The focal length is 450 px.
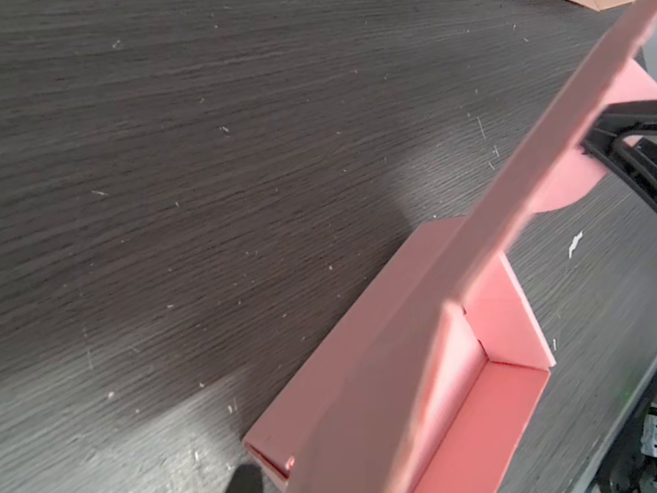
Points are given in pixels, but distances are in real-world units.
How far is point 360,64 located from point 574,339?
285 millimetres

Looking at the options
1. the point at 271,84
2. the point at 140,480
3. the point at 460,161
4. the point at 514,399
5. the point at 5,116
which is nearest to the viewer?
the point at 5,116

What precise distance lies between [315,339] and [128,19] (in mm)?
157

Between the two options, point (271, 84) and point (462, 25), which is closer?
point (271, 84)

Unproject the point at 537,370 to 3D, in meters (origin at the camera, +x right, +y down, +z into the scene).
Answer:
(0.121, 0.068, 0.279)

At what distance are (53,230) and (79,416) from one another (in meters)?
0.063

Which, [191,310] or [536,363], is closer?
[191,310]

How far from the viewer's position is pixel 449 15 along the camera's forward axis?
0.318 metres

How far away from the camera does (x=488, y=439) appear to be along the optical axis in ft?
0.862

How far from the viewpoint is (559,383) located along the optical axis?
373mm

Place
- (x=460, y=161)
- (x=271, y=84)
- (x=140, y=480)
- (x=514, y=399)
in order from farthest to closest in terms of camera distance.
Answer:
(x=460, y=161) > (x=514, y=399) > (x=271, y=84) > (x=140, y=480)

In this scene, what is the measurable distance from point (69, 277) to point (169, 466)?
0.079 metres

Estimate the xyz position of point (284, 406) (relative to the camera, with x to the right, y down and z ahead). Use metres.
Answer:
(-0.020, 0.067, 0.205)

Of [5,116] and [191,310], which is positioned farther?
[191,310]

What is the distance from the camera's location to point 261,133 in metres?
0.213

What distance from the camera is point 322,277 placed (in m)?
0.231

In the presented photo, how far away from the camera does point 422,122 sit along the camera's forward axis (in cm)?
29.1

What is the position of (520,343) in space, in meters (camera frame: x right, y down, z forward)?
(0.109, 0.051, 0.272)

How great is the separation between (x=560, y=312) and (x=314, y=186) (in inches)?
10.08

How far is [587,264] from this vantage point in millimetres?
423

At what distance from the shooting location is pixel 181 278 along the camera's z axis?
0.184m

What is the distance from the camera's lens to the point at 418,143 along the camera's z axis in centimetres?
28.7

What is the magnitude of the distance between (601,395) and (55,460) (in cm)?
42.7
